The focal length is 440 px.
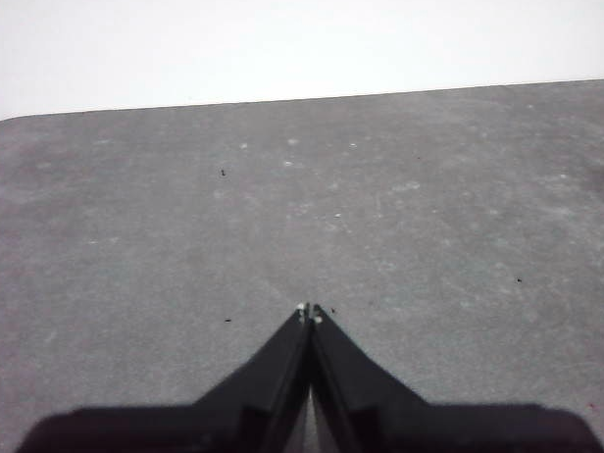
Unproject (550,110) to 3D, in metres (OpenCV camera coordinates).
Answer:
(0.381, -0.178, 0.682)

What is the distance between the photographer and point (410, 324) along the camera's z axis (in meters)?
0.301

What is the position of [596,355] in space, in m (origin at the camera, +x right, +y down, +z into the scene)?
(0.184, 0.081, 0.276)

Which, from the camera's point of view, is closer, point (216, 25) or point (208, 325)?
point (208, 325)

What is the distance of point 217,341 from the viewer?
0.291 meters

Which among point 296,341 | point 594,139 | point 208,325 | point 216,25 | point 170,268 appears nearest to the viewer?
point 296,341

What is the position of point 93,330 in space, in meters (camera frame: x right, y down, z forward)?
(-0.140, 0.070, 0.302)

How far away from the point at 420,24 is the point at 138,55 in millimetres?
439

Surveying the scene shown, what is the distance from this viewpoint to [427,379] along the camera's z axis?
0.262 meters

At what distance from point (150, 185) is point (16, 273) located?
16.4 centimetres

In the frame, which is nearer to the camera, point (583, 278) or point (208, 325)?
point (208, 325)

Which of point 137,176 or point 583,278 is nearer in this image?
point 583,278

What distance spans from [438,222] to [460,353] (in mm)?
161

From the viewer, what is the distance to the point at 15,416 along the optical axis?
247mm

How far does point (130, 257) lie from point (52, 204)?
0.143 metres

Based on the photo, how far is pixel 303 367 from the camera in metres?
0.110

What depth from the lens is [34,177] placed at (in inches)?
20.02

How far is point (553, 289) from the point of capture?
330 mm

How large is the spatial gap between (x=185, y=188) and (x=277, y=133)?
189 mm

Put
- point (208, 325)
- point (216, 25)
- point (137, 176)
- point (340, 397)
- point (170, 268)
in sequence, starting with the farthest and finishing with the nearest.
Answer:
point (216, 25) → point (137, 176) → point (170, 268) → point (208, 325) → point (340, 397)

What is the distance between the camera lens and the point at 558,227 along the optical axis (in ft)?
1.314

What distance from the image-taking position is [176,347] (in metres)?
0.288

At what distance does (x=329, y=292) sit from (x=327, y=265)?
3.4 cm
